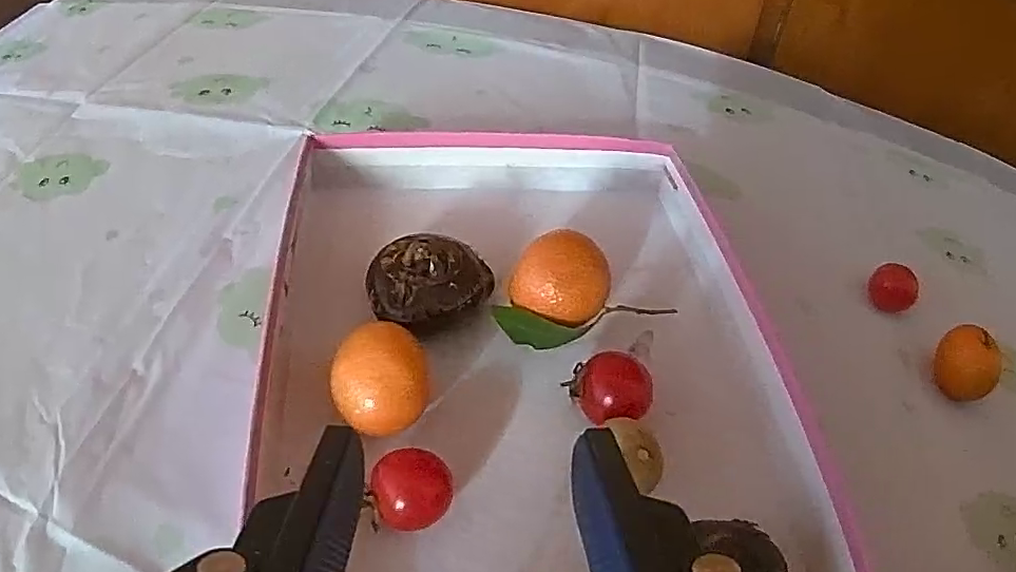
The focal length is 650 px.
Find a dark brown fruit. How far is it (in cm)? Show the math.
Location: (425, 282)
Endpoints: (373, 314), (472, 249)
Span in pixels = √((472 − 373)² + (314 − 249)²) = 118 px
Physical span ≈ 4.7 cm
Depth = focal length × physical span / span in pixels = 650 × 4.7 / 118 = 25.9 cm
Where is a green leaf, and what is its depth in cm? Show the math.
Location: (524, 329)
Endpoints: (497, 323), (581, 336)
Span in pixels = √((581 − 497)² + (336 − 323)²) = 85 px
Physical span ≈ 3.4 cm
Depth = focal length × physical span / span in pixels = 650 × 3.4 / 85 = 26.0 cm
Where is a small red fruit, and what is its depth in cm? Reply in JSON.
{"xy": [407, 482], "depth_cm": 18.8}
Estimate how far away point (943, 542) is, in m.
0.203
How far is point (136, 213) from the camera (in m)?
0.303
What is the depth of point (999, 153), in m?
0.495
